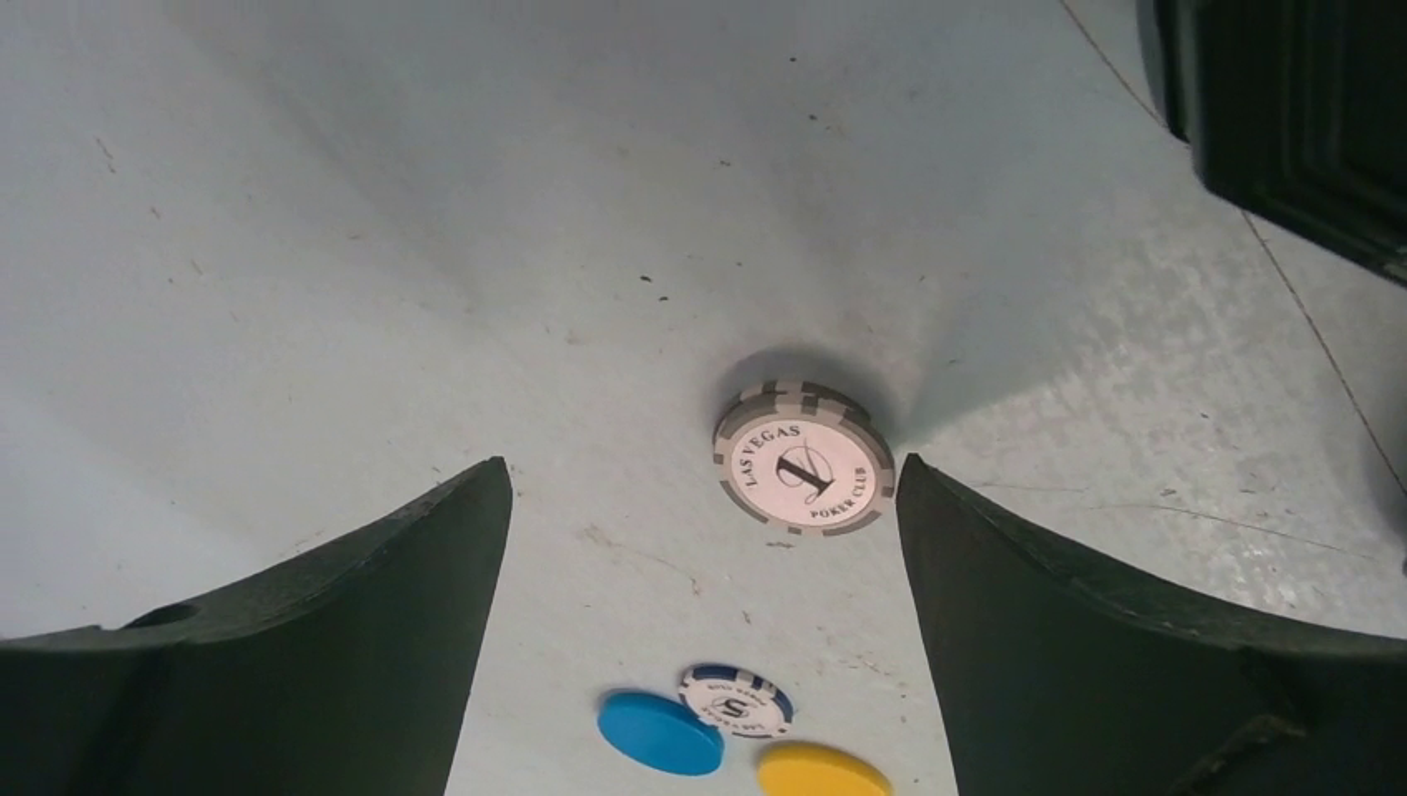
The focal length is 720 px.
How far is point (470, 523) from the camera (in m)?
0.125
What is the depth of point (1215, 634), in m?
0.066
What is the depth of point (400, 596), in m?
0.097
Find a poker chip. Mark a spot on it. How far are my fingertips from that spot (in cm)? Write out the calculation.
Where the fingertips would meet: at (701, 479), depth: about 14.9 cm
Poker chip: at (730, 697), depth: about 24.0 cm
Ahead = object depth - fingertip depth = 24.0 - 14.9 = 9.1 cm
Right of the fingertips: about 0.9 cm
Down from the fingertips: about 8.4 cm
Straight-line distance = sqrt(ahead^2 + right^2 + down^2) = sqrt(9.1^2 + 0.9^2 + 8.4^2) = 12.4 cm
